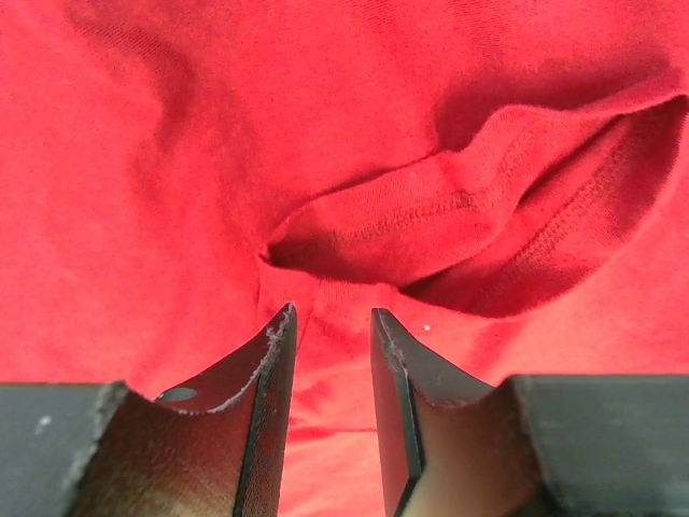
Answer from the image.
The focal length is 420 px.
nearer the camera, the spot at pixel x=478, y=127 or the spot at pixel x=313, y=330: The spot at pixel x=478, y=127.
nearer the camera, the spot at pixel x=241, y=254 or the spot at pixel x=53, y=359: The spot at pixel x=241, y=254.
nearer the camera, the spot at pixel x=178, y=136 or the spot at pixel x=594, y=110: The spot at pixel x=594, y=110.
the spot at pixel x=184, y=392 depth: 7 cm.
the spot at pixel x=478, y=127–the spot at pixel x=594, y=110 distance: 4 cm.
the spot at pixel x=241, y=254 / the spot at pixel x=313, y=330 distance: 4 cm.
